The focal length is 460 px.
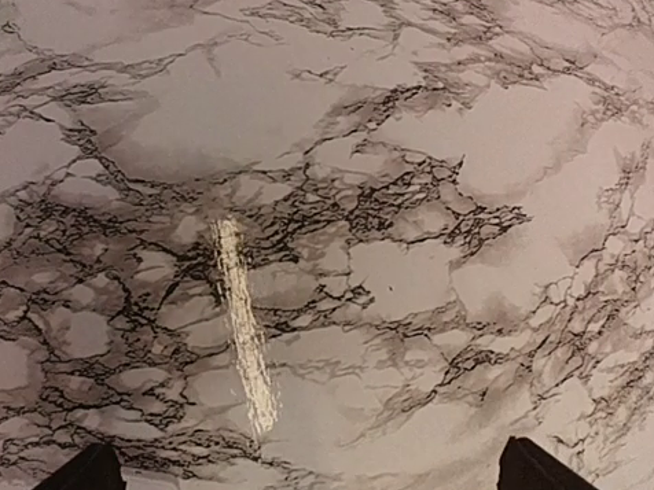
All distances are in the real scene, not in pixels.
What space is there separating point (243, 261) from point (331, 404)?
78 millimetres

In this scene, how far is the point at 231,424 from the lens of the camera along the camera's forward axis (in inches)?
7.48

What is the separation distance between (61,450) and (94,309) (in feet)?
0.217

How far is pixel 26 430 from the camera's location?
0.162m

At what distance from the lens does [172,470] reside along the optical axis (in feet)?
0.579

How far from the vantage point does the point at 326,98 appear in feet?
0.840

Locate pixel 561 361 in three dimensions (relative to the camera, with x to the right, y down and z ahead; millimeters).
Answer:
(140, 70, 248)

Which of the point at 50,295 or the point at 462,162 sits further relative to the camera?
the point at 462,162

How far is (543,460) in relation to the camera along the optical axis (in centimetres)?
8.0

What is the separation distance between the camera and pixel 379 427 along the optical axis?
0.682ft

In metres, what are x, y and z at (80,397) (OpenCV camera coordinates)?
(-0.106, 0.067, 0.174)

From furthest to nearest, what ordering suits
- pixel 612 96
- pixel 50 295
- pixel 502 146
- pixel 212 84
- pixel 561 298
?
1. pixel 612 96
2. pixel 502 146
3. pixel 561 298
4. pixel 212 84
5. pixel 50 295

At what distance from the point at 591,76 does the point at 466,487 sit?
0.346 meters

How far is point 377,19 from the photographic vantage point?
0.950ft

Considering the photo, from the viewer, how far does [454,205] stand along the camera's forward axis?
25.8cm

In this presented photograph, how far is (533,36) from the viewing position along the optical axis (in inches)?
13.33

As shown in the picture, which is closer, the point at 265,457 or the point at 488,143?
the point at 265,457

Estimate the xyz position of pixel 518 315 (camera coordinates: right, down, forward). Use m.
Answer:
(0.110, 0.040, 0.249)

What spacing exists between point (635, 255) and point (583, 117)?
0.116 m

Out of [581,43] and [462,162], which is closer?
[462,162]

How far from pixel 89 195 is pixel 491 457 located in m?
0.243

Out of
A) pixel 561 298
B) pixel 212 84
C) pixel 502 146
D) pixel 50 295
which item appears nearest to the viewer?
pixel 50 295

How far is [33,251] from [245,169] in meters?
0.112
